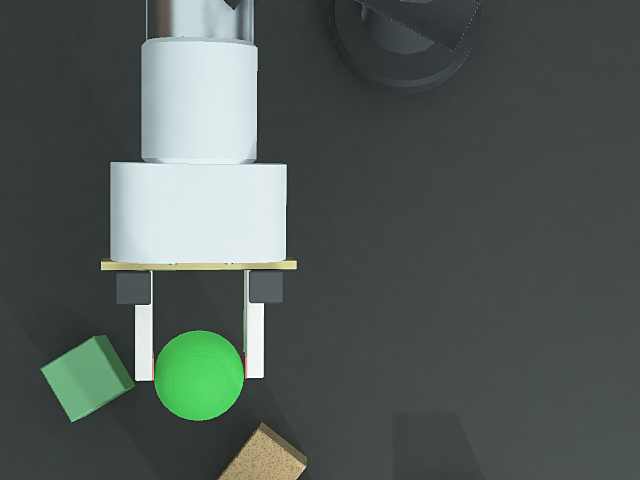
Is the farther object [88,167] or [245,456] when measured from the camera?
[88,167]

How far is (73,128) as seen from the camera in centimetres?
82.4

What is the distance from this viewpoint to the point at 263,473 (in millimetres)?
758

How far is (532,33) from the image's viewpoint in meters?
0.828

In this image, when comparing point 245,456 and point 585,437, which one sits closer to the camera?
point 245,456

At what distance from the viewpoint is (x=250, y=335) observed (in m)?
0.676

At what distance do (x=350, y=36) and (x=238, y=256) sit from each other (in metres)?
0.221

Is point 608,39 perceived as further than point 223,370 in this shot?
Yes

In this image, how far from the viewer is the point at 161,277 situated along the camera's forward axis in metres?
0.816

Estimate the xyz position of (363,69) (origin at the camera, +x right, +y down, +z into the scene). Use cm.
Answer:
(3.2, -12.5, 79.3)

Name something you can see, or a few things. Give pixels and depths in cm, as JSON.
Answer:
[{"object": "ball", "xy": [198, 375], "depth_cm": 65.7}]

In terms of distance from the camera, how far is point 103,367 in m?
0.767

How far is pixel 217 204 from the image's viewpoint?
25.71 inches

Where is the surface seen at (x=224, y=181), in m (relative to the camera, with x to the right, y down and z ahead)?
(-0.058, -0.035, 0.652)

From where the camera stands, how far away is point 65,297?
2.674 feet

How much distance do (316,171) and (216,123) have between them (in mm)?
192

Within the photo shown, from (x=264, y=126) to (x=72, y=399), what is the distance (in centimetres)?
24.7

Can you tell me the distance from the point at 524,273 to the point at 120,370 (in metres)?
0.309
